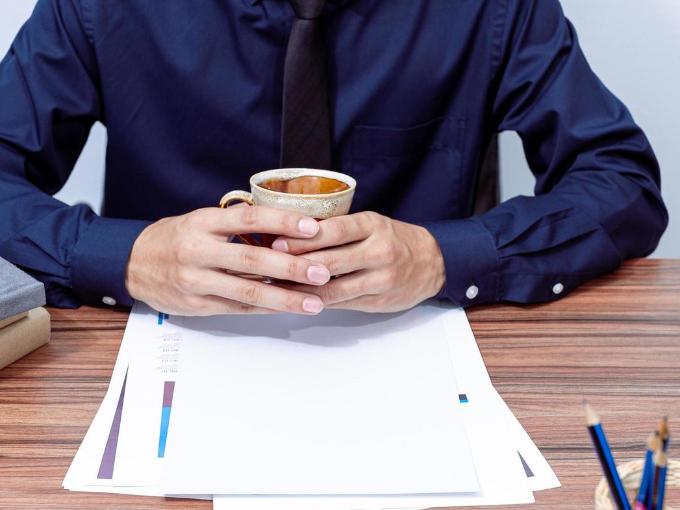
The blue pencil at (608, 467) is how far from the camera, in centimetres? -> 68.0 centimetres.
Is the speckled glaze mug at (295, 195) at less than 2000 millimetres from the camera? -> Yes.
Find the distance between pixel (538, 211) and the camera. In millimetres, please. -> 1262 millimetres.
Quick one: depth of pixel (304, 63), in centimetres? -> 135.2 centimetres.
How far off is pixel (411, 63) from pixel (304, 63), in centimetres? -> 15.6 centimetres.
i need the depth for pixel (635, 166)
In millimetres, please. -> 1375 millimetres.
